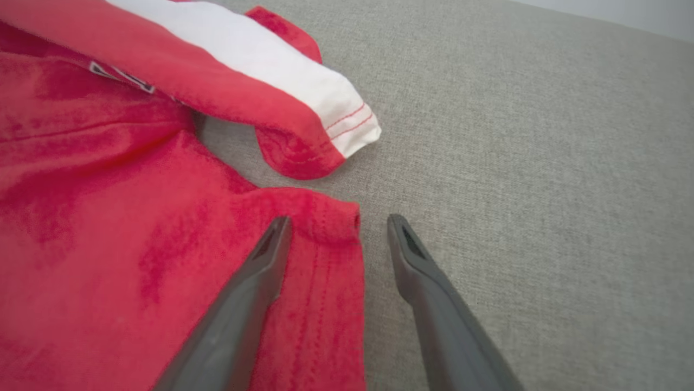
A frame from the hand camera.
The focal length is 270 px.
Please report the distance between the lens and point x=233, y=130.
=> 14.6 centimetres.
Judging from the image, how far is point x=474, y=233 from point x=522, y=157?
=> 5.6 centimetres.
Estimate the true distance between point x=65, y=361 and point x=626, y=311.
=> 22.2 centimetres.
Compute the norm of the vector from point x=219, y=142 to point x=233, y=130.
=> 1.0 centimetres.
What is the depth value of point x=522, y=157?
=> 14.0 centimetres.
Which is closer: point x=432, y=130, point x=474, y=233?
=> Point x=474, y=233.
